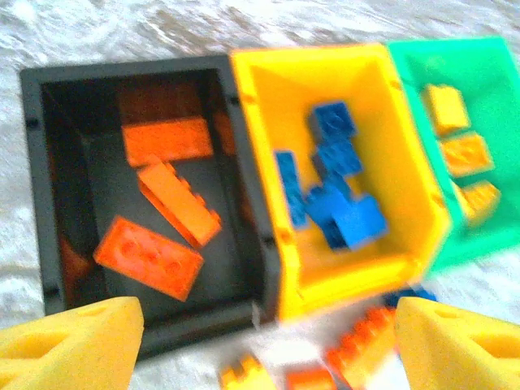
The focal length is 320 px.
Along the gripper's pointing direction, the yellow bin near (250, 120) lies ahead of the fingertips by 129 mm.
Along the gripper's pointing direction, the black bin near (36, 187) lies ahead of the fingertips by 78 mm.
For alignment with the yellow bin near (250, 120), the direction of travel is left.
To point right at the black bin near (36, 187), I need to shift 119 mm to the left and 5 mm up.
